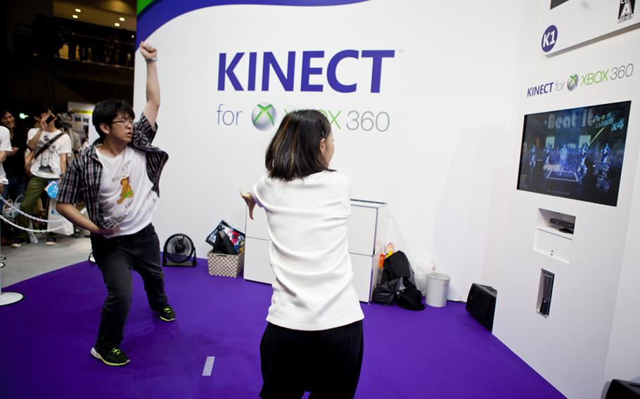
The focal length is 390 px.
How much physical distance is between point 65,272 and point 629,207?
485 centimetres

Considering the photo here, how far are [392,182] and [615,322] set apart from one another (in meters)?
2.39

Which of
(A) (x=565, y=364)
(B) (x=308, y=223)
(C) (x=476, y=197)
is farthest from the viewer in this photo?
(C) (x=476, y=197)

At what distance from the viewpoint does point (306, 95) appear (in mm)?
4461

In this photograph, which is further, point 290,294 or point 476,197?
point 476,197

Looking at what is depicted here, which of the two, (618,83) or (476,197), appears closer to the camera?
(618,83)

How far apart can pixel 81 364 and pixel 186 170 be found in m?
2.91

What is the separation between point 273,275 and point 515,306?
2.27 m

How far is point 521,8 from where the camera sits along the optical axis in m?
3.70

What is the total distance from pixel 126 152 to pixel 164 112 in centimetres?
276

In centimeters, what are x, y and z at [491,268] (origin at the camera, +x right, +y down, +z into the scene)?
(169, 68, 388)

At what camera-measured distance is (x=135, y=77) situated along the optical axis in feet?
16.7

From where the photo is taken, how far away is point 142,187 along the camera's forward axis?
2.60 meters

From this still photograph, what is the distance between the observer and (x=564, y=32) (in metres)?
2.69

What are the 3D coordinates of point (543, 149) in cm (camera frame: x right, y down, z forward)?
(163, -36, 288)

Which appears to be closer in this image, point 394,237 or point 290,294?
point 290,294

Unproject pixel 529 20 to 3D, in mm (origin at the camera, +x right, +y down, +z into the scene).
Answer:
(1924, -1652, 3625)

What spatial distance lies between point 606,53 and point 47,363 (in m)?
3.90

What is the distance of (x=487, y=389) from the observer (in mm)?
2498

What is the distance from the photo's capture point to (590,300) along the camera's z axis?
2330 mm

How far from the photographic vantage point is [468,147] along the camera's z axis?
396cm

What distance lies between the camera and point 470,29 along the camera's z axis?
152 inches

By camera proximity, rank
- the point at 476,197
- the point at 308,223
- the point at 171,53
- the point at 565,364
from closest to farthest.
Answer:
1. the point at 308,223
2. the point at 565,364
3. the point at 476,197
4. the point at 171,53
